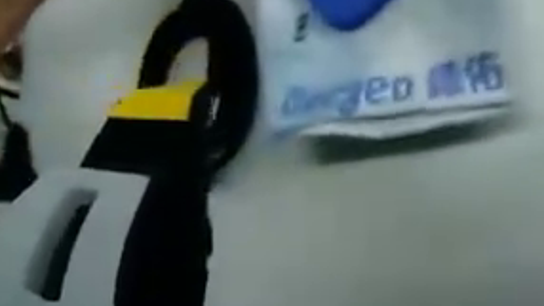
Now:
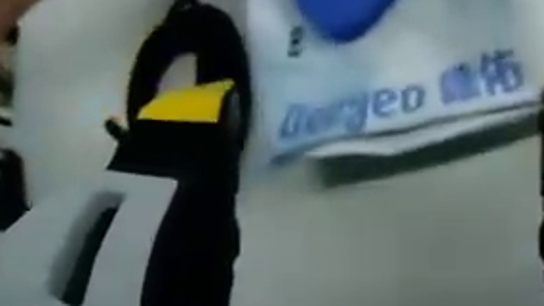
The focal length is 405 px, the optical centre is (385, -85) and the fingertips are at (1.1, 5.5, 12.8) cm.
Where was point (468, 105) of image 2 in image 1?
[452, 100]
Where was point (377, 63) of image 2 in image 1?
[374, 53]
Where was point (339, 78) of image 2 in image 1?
[338, 65]
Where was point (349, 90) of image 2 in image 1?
[345, 76]
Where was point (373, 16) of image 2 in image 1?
[375, 7]
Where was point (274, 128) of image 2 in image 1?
[276, 107]
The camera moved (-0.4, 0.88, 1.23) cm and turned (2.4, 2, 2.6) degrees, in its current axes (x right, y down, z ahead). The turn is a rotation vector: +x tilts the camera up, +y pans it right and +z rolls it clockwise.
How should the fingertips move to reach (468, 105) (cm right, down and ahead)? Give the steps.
In image 1: (452, 100)
Lens distortion: large, but it mostly cancels out here
Without the rotation = (452, 100) rotated by (-2.4, -2, -2.6) degrees = (448, 117)
Shift in x = 448 − 468 = -20 px
Pixels from centre = 448 − 385 = 63 px
Depth = (focal length × move right − pixels from centre × move ahead) ÷ shift = (405 × (-0.4) − 63 × 1.23) ÷ (-20) = (-162 − 77.49) ÷ (-20) = -239.49 ÷ (-20) = 12.0 cm
Right of the camera ≈ 2.7 cm
Down from the camera ≈ 6.2 cm
From the fingertips = (right, down, depth) − fingertips = (2.7, 6.2, 12.0) − (1.1, 5.5, 12.8) = (1.6, 0.7, -0.8) cm
Between the fingers? yes
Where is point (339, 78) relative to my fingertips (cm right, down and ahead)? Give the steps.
In image 1: (338, 65)
Lens distortion: too large to triangulate
Depth ≈ 14.4 cm
Right of the camera ≈ -1.7 cm
Down from the camera ≈ 6.2 cm
From the fingertips = (right, down, depth) − fingertips = (-1.7, 6.2, 14.4) − (1.1, 5.5, 12.8) = (-2.8, 0.7, 1.6) cm
Between the fingers? no
